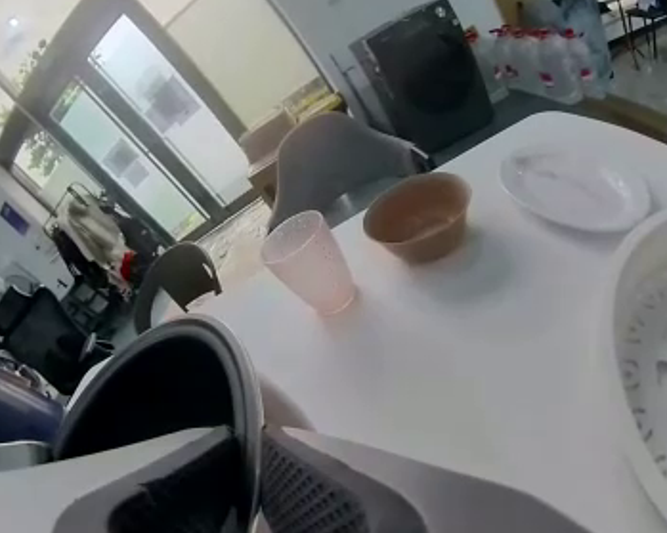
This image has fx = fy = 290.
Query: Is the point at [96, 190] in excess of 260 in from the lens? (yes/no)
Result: No
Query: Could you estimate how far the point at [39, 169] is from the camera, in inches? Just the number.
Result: 101.4
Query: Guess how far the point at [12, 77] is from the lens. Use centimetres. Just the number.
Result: 182.3
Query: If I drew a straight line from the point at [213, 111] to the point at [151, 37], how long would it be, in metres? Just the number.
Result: 1.045
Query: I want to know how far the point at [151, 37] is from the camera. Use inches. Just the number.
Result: 86.2
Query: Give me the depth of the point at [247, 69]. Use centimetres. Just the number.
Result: 262.2
